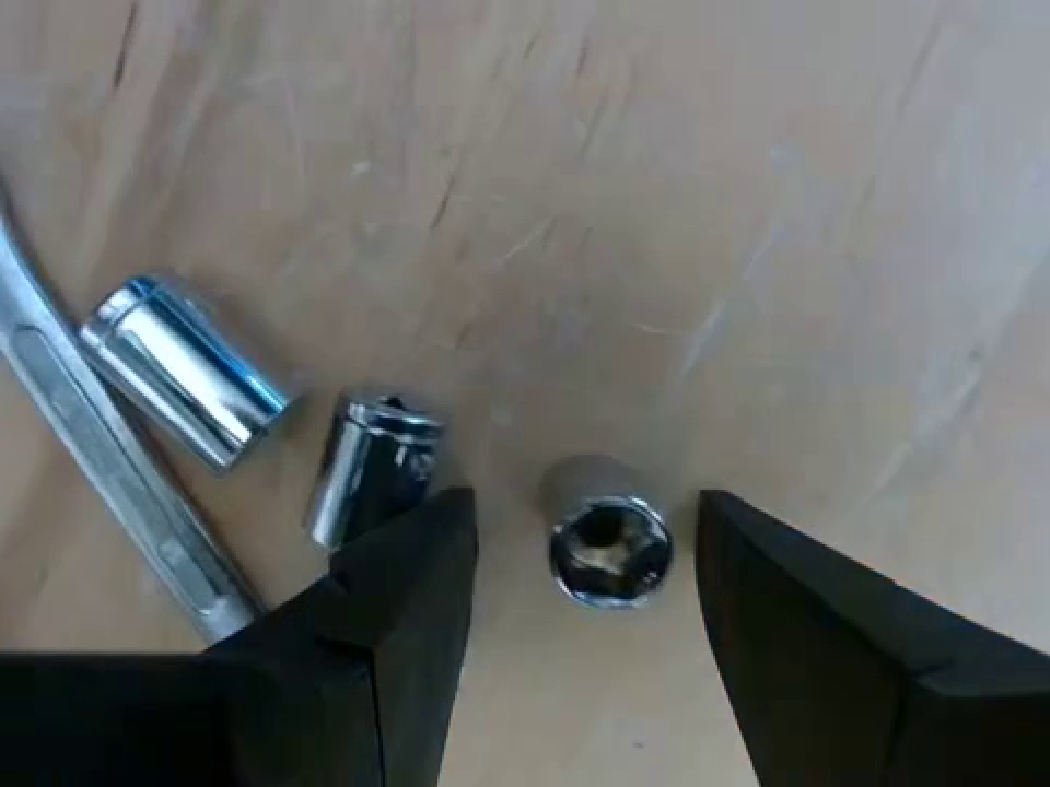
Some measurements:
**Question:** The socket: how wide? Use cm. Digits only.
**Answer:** 1.7

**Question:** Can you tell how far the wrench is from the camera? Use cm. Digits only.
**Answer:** 10.1

